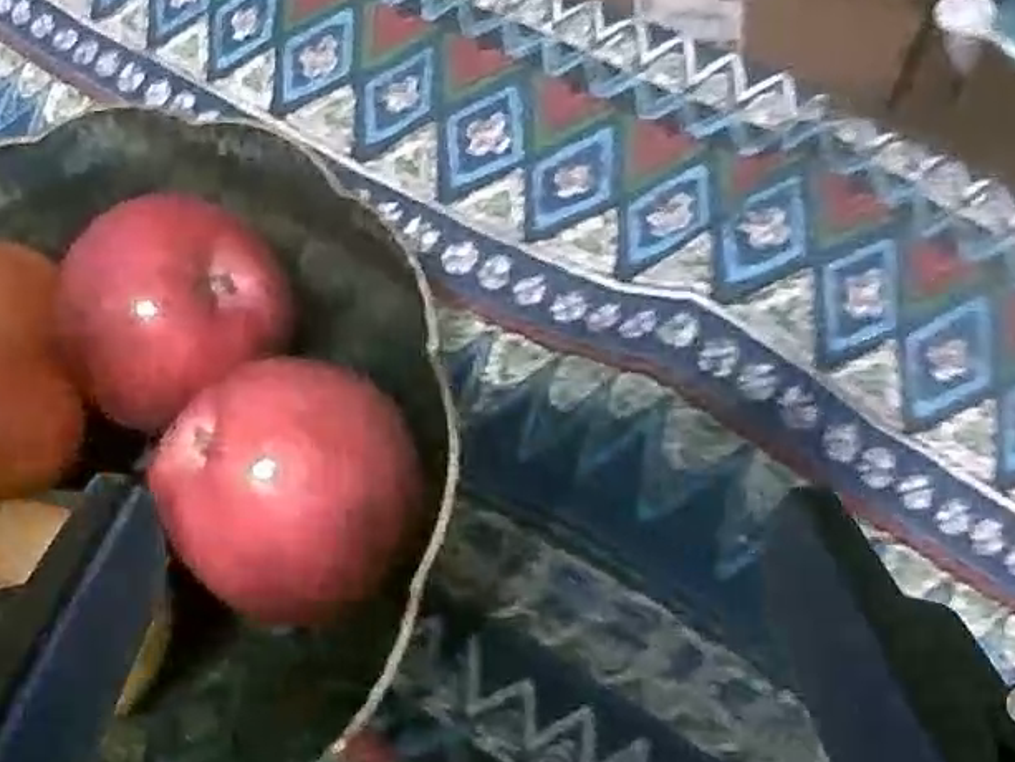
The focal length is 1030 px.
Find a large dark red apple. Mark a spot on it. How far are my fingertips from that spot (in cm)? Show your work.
Where the fingertips would meet: pixel (463, 520), depth ≈ 12.9 cm
Large dark red apple: pixel (171, 292), depth ≈ 26.8 cm
Forward = object depth − fingertip depth = 26.8 − 12.9 = 13.9 cm
Right of the fingertips ≈ -7.8 cm
Down from the fingertips ≈ -2.2 cm
Distance = √(forward² + right² + down²) = √(13.9² + (-7.8)² + (-2.2)²) = 16.1 cm
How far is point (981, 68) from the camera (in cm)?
42.1
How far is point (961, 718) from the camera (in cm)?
6.9
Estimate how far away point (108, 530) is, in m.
0.10
